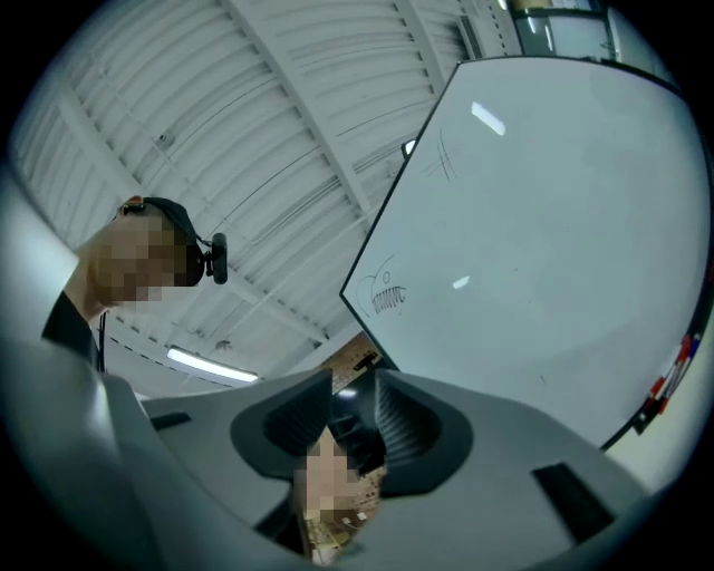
How far are the point at (351, 355) and the point at (428, 155) from each other in inches?
around 93.1in
Depth of the point at (383, 300) from the viewer in inches?
around 21.1in
The point at (258, 230) from the point at (383, 300), distance in inches?
around 59.1in
